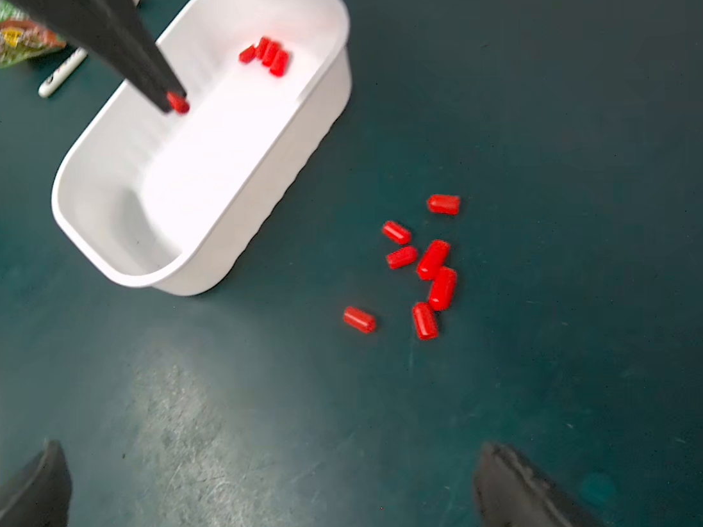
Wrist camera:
The snack packet at (x=11, y=41): less than 270 mm from camera?
no
Quick one: depth of the spot at pixel (x=133, y=193)?
370 mm
Range to the spot at pixel (x=206, y=400)?
293 mm
